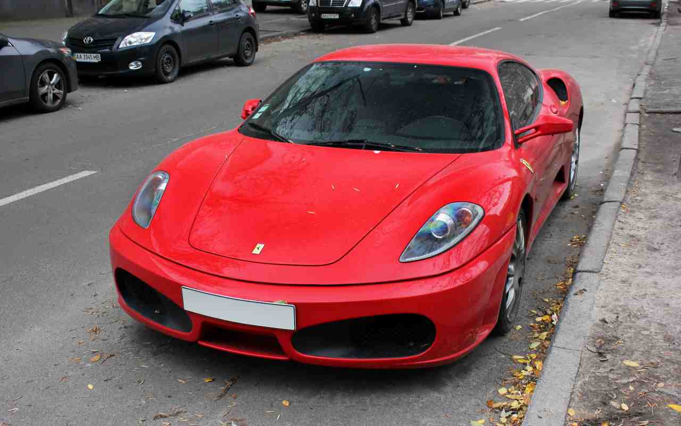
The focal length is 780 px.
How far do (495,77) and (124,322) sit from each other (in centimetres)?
254

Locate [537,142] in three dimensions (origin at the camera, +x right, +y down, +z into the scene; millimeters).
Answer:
(1204, -427, 4750)

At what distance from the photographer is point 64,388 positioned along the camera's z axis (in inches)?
137

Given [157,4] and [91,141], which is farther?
[157,4]

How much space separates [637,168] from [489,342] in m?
4.23

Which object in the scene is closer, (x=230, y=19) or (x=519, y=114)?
(x=519, y=114)

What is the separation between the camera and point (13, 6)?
67.6 feet

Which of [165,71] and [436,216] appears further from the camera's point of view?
[165,71]

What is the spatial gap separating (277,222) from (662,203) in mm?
3998

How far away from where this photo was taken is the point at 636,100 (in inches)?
431

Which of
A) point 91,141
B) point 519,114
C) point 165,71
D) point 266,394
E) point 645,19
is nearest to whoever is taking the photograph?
point 266,394

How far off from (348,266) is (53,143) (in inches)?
247

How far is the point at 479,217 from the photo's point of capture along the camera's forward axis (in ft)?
11.7

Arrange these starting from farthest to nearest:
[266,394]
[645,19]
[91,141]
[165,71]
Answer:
[645,19] → [165,71] → [91,141] → [266,394]

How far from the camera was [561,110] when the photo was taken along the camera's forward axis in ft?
19.5

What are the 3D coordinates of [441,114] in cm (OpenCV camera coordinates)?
(57, -56, 438)

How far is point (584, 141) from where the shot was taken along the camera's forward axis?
8.85 m

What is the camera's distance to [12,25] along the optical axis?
19656mm

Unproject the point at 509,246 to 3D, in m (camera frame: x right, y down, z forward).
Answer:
(0.80, 0.16, 3.67)

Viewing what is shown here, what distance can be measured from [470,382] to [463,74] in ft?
6.29

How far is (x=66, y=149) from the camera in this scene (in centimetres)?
830

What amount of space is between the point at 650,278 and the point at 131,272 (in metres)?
3.10

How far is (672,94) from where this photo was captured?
11.6m
